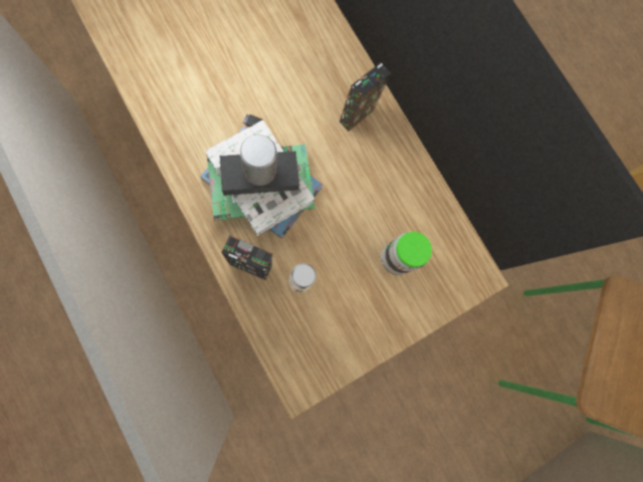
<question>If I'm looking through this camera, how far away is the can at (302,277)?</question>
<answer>876 mm.</answer>
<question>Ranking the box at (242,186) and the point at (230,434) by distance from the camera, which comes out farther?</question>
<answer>The point at (230,434).</answer>
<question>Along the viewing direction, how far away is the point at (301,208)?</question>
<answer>1009 mm.</answer>
